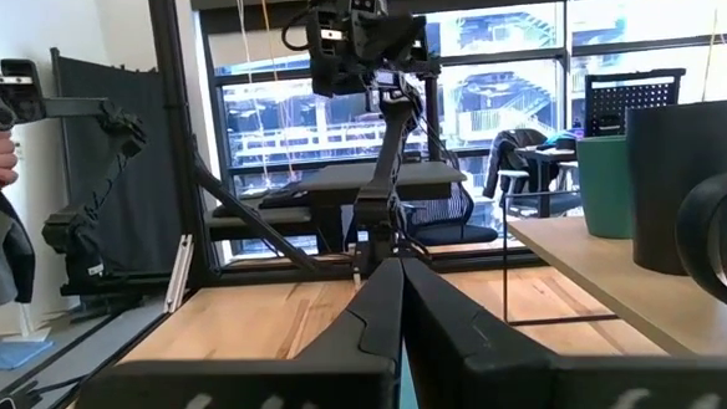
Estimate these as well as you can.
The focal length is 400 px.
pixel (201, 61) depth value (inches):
146.4
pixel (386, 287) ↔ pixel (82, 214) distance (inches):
34.8
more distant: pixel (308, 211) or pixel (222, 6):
pixel (222, 6)
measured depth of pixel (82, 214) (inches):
30.7
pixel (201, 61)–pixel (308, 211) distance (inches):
124.4
